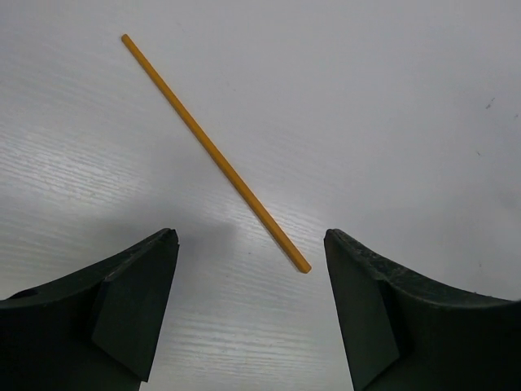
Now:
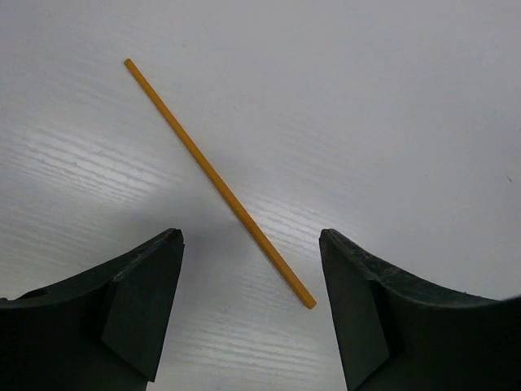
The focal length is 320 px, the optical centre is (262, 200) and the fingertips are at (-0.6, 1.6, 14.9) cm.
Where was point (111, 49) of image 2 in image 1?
[107, 25]
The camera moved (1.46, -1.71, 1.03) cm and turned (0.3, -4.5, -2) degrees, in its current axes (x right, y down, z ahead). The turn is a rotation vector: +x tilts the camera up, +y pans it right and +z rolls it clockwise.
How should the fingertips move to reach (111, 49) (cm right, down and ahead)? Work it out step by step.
In image 1: (107, 25)
Lens distortion: small
With the camera's turn undone = (107, 25) rotated by (-0.3, 4.5, 2) degrees = (143, 28)
Disparity in x = 143 − 111 = 32 px
Pixels from centre = 143 − 262 = -119 px
Depth = (focal length × move right − pixels from centre × move ahead) ÷ disparity = (320 × 1.46 − (-119) × 1.03) ÷ 32 = (467.2 − (-122.57)) ÷ 32 = 589.77 ÷ 32 = 18.4 cm
Right of the camera ≈ -8.8 cm
Down from the camera ≈ -8.8 cm
Offset = (right, down, depth) − fingertips = (-8.8, -8.8, 18.4) − (-0.6, 1.6, 14.9) = (-8.2, -10.4, 3.5) cm
Is that point where the fingertips would close? no
